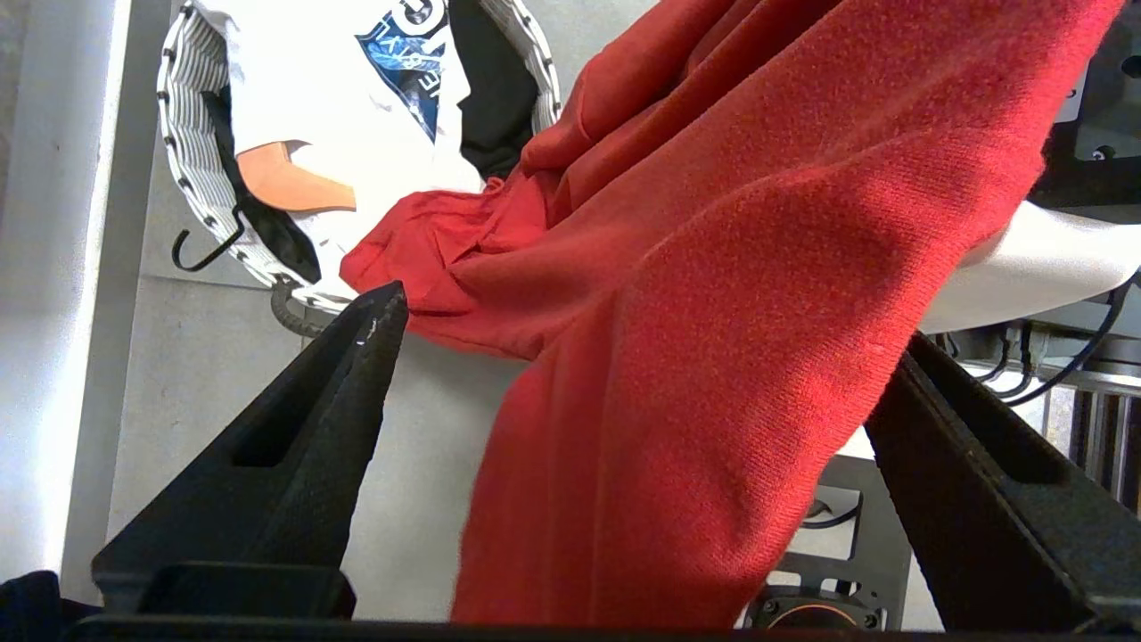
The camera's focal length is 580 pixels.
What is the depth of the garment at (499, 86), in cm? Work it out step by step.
Actual size: about 6.7 cm
Edges: (471, 89), (536, 84)
Size in pixels = sqrt((536 - 471)^2 + (89 - 84)^2) = 65 px
Distance = focal length * actual size / size in pixels = 580 * 6.7 / 65 = 59.8 cm
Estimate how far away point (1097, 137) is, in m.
0.20
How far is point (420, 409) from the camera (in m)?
0.88
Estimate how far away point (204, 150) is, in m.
0.56
